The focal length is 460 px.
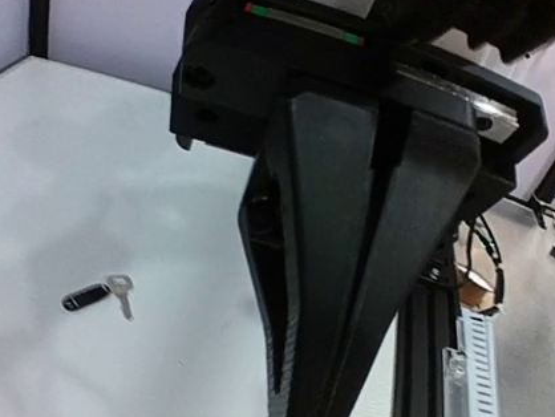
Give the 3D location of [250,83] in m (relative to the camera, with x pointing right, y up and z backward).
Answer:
(-0.006, 0.028, -0.099)

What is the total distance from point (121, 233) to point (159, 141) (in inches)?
7.69

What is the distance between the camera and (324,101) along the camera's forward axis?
0.089m

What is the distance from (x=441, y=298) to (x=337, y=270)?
1.606 ft

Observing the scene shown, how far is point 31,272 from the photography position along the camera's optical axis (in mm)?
405

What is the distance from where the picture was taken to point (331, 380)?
0.278 ft

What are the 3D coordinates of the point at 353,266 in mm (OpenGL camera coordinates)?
(15, -11, -87)

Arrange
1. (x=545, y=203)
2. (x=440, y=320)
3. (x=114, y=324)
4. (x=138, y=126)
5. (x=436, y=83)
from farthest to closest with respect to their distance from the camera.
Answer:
(x=545, y=203), (x=138, y=126), (x=440, y=320), (x=114, y=324), (x=436, y=83)

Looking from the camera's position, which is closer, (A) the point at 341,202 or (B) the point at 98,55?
(A) the point at 341,202

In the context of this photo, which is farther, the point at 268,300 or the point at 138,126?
the point at 138,126

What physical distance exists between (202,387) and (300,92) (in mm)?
339

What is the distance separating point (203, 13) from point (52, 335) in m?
0.362

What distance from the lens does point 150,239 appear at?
0.485 metres

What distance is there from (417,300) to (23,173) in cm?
50.8

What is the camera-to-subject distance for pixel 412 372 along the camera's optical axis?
0.435 metres

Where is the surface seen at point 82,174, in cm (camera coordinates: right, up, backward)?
(-24.3, 4.3, -53.6)

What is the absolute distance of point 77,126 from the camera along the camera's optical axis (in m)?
0.611

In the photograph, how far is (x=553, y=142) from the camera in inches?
27.77

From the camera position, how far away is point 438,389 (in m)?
0.424

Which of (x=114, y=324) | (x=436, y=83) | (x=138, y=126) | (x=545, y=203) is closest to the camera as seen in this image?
(x=436, y=83)

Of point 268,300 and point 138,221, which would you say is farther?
point 138,221

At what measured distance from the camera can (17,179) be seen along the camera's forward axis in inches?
19.57

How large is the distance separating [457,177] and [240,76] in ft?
0.169
